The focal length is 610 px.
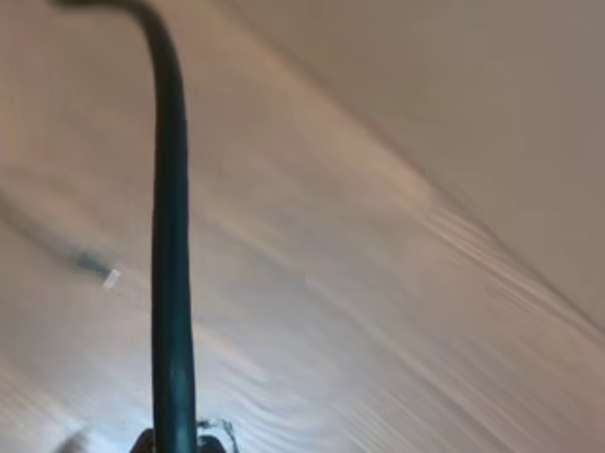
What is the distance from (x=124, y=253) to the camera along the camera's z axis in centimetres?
48.4

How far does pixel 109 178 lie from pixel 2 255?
109 mm

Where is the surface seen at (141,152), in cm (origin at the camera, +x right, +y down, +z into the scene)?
(-13.9, -6.4, 51.4)

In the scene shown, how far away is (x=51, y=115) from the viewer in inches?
19.21

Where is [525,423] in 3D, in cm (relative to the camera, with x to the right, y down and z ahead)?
(20.4, 18.6, 60.9)

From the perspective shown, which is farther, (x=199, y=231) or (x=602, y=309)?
(x=602, y=309)

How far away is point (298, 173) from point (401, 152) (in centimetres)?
11.1

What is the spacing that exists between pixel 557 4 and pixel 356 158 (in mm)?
216

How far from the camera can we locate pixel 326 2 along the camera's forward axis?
0.53 metres

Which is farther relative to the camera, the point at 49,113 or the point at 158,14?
the point at 158,14

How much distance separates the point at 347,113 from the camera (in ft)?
2.01

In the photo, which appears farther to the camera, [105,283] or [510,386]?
[510,386]

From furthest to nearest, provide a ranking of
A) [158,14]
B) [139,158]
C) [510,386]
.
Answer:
[510,386] > [158,14] > [139,158]

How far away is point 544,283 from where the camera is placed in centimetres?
66.3

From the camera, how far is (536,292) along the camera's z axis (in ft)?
2.16

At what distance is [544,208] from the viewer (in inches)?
23.16

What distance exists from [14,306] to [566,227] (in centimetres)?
48.2

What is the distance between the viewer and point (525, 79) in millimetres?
500

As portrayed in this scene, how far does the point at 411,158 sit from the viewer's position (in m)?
0.62

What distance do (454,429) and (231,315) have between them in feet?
0.76

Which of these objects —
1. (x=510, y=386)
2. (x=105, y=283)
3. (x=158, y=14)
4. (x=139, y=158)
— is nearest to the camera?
(x=105, y=283)

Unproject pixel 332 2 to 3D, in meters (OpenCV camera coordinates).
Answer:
(0.023, -0.188, 0.530)

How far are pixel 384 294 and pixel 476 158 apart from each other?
14.6 centimetres
